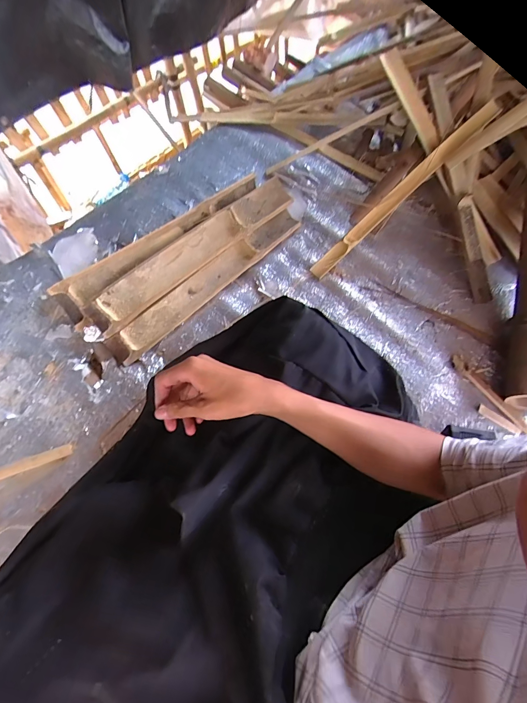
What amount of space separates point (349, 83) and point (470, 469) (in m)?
1.017

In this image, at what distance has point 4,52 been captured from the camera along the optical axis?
86.5 centimetres

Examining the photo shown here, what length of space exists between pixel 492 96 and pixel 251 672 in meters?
1.125

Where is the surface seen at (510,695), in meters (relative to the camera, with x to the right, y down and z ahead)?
(0.141, 0.196, 0.191)

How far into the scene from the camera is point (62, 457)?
59.0cm

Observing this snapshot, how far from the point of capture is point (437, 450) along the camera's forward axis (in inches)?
16.69

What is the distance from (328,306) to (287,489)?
0.427 metres

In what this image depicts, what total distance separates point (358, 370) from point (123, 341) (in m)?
0.466

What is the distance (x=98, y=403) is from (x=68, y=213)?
1.162 m

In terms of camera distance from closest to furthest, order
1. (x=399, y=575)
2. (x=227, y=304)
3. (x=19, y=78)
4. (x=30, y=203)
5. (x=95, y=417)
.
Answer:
(x=399, y=575) → (x=95, y=417) → (x=227, y=304) → (x=19, y=78) → (x=30, y=203)

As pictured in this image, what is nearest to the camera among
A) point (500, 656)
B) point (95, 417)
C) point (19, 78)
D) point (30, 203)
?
point (500, 656)

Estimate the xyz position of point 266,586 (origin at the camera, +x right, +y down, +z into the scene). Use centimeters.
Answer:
(0.4, 26.5, 37.8)

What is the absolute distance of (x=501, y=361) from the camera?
2.164ft

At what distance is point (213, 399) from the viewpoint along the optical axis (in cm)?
38.7

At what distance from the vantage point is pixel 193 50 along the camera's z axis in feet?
3.982

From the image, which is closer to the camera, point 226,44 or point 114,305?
point 114,305

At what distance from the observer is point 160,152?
4.978 ft

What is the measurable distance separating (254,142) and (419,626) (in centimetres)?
102.4

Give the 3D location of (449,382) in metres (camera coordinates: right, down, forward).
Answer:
(0.362, 0.060, 0.652)

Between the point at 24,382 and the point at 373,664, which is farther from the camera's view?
the point at 24,382

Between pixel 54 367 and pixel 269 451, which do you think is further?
pixel 54 367

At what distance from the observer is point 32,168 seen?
4.055 ft

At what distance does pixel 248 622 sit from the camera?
0.358 metres
